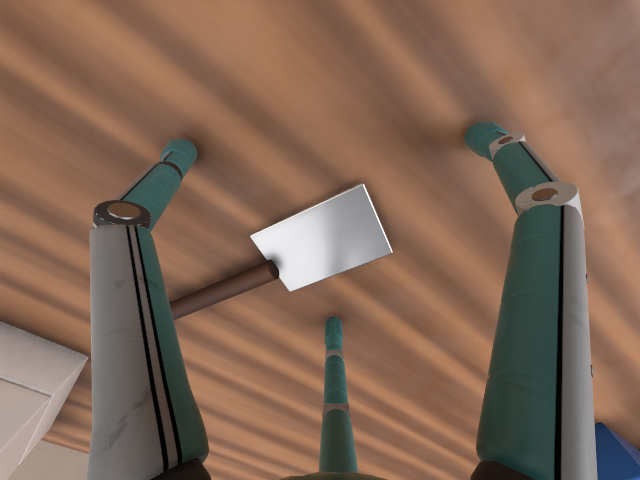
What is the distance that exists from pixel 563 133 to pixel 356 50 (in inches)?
5.18

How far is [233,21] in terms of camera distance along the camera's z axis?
0.415ft

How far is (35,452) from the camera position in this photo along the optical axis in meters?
1.356

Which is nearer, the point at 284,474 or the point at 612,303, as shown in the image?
the point at 612,303

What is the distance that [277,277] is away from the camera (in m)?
0.188

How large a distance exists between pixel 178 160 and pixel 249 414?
1.017 ft

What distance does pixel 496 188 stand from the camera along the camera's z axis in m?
0.165

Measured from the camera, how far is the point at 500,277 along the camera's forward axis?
20.0 centimetres

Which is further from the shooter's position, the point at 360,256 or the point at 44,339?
the point at 44,339

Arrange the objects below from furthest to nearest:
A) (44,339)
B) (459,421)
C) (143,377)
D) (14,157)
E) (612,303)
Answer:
(459,421) → (44,339) → (612,303) → (14,157) → (143,377)

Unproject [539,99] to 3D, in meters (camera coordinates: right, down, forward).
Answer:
(0.123, -0.079, 0.140)

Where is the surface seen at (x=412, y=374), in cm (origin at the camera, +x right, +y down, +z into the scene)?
(9.7, 14.1, 26.2)

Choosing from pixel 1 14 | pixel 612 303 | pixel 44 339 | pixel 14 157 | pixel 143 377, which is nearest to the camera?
pixel 143 377

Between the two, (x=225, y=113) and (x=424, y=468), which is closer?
(x=225, y=113)

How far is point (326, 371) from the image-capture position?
16.7cm

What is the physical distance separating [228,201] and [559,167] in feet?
0.707

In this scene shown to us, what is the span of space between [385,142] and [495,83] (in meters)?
0.064

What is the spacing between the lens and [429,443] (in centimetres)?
33.3

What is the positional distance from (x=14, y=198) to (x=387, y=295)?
0.283 meters

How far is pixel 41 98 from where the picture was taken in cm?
14.5

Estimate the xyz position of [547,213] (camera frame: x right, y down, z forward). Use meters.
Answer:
(0.062, -0.007, 0.068)

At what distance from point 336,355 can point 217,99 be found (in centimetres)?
18.1

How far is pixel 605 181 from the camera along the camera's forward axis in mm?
162
